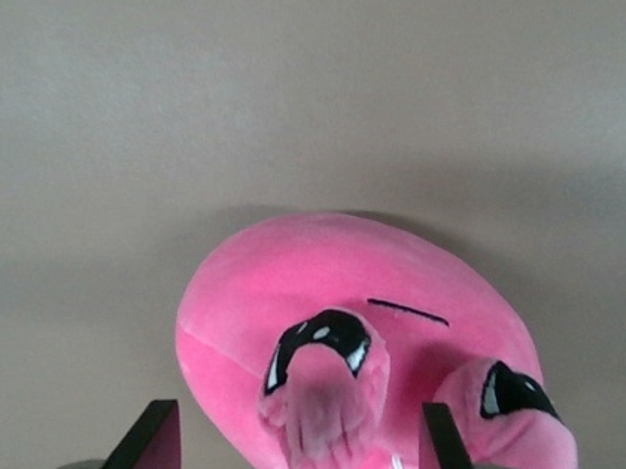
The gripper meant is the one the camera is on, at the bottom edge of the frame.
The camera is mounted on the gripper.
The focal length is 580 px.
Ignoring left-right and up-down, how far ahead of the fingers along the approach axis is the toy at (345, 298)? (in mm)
76 mm.
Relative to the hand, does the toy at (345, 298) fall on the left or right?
Right, I think.
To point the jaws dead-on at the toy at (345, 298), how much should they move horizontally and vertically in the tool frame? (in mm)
Go 15 mm right and 27 mm up.
